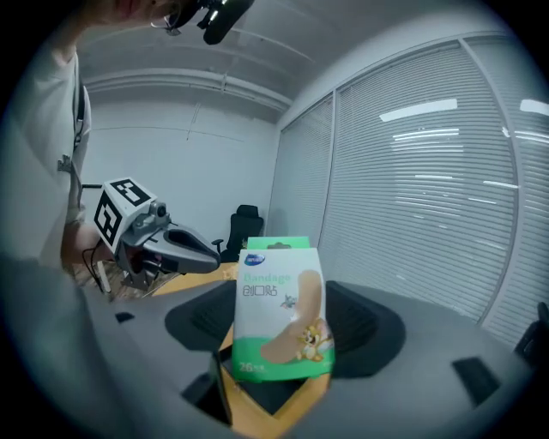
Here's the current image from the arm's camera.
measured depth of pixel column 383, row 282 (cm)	53
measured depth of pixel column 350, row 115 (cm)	75
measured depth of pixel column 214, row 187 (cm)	181
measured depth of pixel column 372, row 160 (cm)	64
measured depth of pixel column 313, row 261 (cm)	10
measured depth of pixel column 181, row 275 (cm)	64
